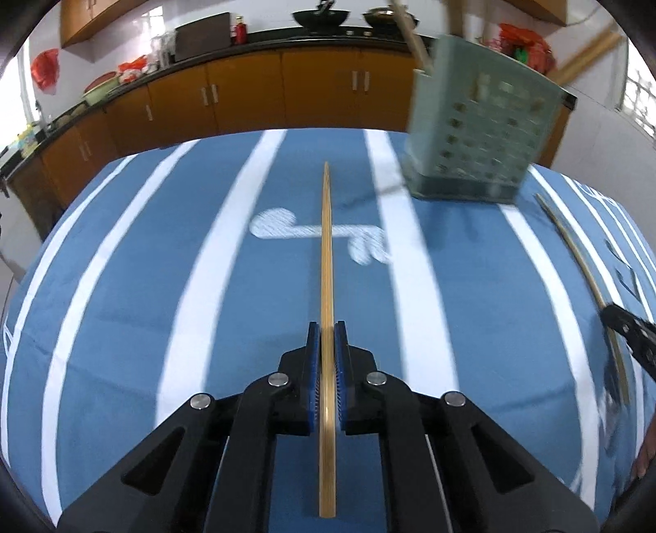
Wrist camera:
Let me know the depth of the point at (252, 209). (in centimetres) 19.4
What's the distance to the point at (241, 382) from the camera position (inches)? 4.4
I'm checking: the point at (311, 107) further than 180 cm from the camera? no
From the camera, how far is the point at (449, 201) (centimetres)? 20.7
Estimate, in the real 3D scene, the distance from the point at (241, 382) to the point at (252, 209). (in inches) 5.2
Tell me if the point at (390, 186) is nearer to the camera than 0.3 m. yes
